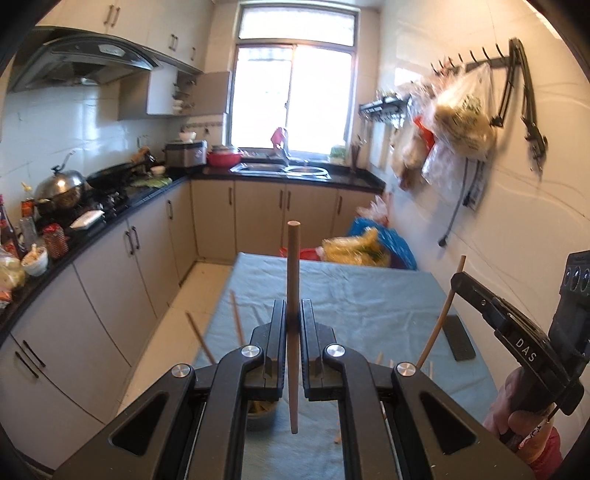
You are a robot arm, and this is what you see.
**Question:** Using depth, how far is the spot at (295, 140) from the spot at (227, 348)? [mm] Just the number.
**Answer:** 1951

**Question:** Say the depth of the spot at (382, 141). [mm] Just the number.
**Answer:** 1444

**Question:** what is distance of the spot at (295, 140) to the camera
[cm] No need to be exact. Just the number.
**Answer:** 195

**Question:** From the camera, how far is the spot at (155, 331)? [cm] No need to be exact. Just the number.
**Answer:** 116

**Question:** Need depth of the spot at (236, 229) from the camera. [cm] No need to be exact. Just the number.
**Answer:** 171

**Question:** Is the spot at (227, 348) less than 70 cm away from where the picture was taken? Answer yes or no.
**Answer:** yes

